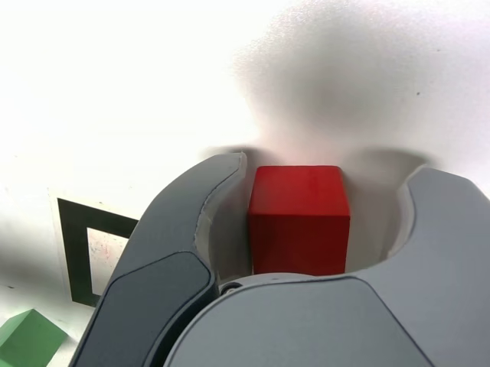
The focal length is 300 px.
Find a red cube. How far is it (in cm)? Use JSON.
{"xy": [298, 219], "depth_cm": 11.5}
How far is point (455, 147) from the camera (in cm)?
13.3
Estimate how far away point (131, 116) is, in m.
0.148
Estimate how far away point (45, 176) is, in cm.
17.6
